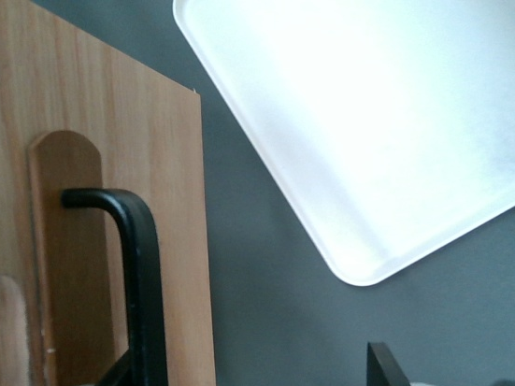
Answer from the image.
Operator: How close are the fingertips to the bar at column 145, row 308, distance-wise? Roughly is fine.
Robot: The bar at column 145, row 308 is 2 in away.
